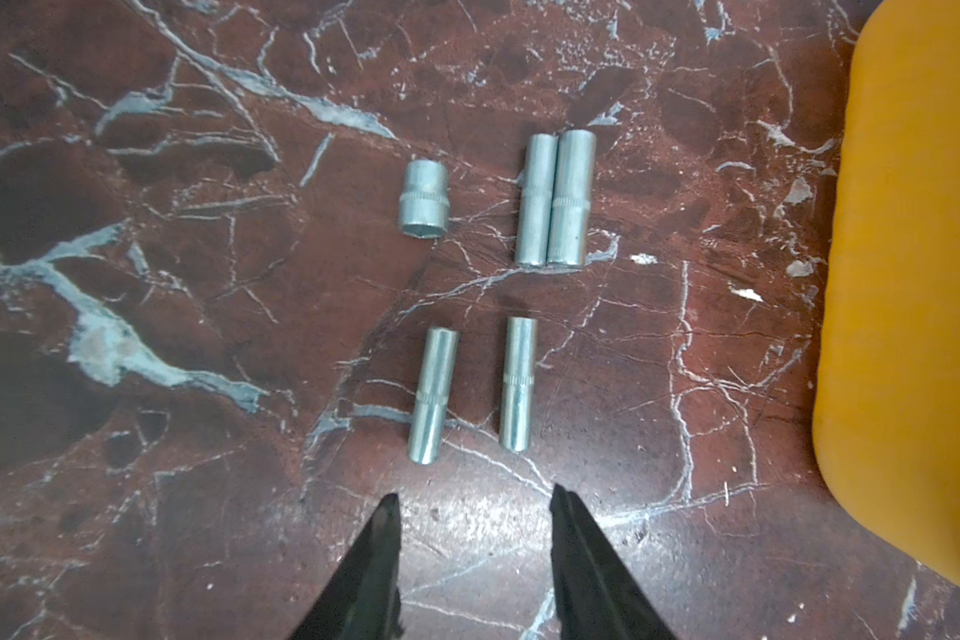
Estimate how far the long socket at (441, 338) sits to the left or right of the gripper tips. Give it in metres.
0.013 metres to the left

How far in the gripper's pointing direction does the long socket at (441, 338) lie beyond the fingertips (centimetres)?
5.7 centimetres

